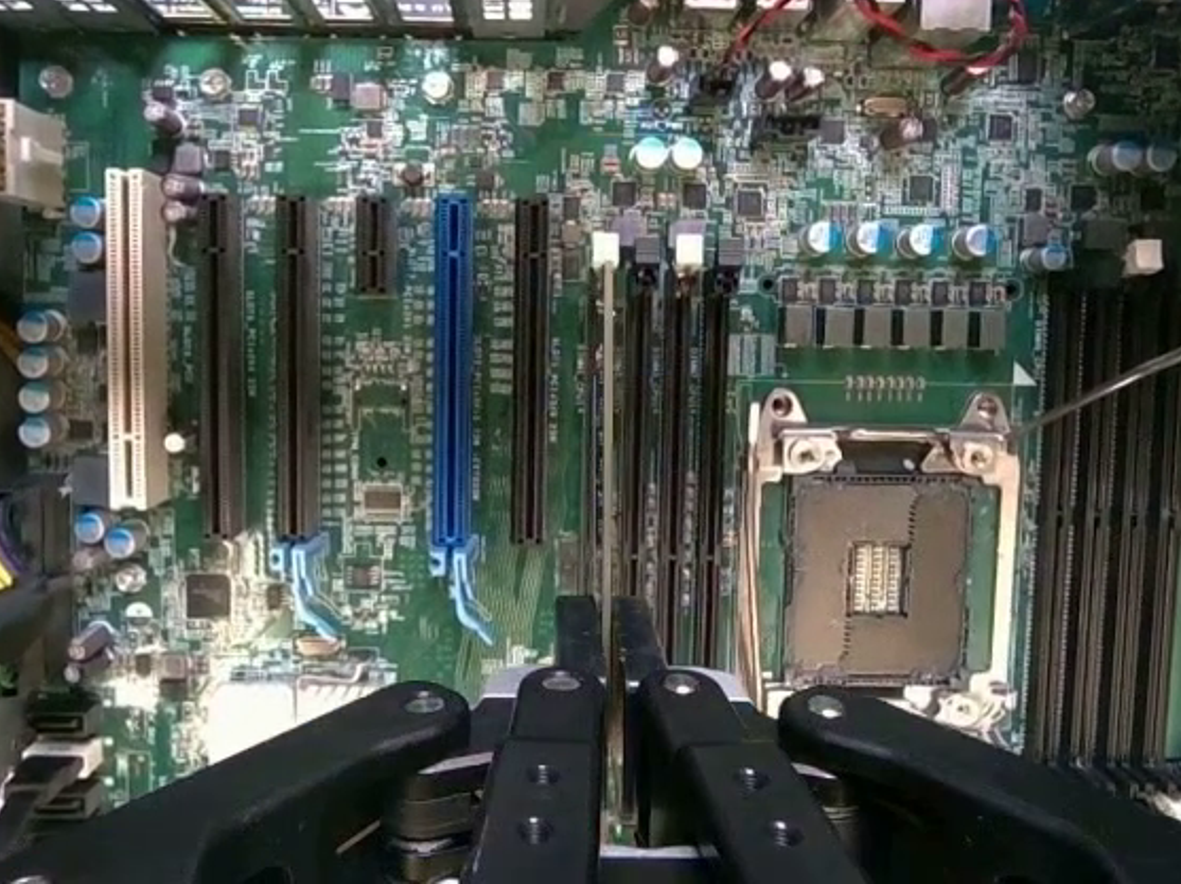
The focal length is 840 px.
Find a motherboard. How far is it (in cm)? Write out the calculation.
Pixel: (425, 342)
Endpoints: (27, 411), (1059, 348)
Apparent span = √((1059 − 27)² + (411 − 348)²) = 1034 px
Physical span ≈ 27.2 cm
Depth = focal length × physical span ÷ apparent span = 840 × 27.2 ÷ 1034 = 22.1 cm
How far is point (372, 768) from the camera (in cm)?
9.1
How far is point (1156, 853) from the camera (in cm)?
7.3
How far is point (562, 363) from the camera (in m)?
0.22
